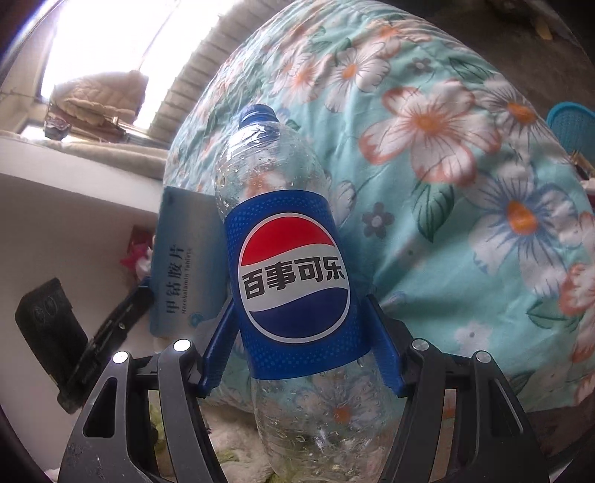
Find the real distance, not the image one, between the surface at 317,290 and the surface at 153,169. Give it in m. 1.588 m
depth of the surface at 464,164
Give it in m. 0.079 m
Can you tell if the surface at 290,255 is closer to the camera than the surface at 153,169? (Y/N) Y
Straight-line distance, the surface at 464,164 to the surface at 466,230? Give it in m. 0.030 m
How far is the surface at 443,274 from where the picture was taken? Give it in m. 0.083 m
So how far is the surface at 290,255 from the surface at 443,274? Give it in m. 0.064 m
